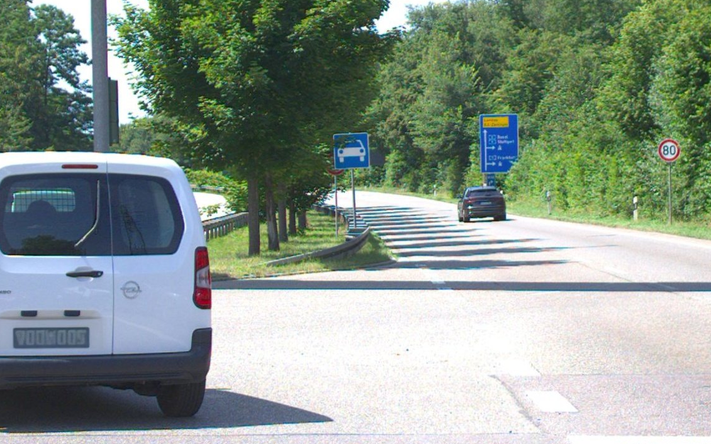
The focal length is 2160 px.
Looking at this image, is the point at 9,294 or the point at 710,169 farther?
the point at 710,169

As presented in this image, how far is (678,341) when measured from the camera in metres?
22.2

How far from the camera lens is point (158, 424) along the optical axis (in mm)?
14350

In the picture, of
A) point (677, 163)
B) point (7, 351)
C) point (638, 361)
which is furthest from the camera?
point (677, 163)

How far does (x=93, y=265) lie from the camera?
13599 mm

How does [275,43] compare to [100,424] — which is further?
[275,43]

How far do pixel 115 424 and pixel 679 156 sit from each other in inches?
2243

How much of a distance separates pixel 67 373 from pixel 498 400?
3941mm

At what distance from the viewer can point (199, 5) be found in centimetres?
4436

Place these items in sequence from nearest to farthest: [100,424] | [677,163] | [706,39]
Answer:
[100,424] < [706,39] < [677,163]

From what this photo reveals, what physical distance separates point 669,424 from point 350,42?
31995mm

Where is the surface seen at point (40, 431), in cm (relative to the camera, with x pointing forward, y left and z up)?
(1393, 203, -134)

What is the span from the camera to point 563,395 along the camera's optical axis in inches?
650

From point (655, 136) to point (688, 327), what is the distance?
55.9 m

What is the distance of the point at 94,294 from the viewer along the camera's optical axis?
13586mm

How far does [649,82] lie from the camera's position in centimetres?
7958

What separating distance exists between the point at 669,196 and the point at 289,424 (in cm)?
6526

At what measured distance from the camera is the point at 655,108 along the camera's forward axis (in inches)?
3110

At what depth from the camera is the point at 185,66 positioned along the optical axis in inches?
1729

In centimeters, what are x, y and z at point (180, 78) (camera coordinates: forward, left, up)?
(4496, 366, 297)

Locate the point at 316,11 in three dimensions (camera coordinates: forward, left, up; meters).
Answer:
(44.04, 0.81, 4.29)

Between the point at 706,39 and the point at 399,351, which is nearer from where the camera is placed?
the point at 399,351

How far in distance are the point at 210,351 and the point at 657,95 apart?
6698cm
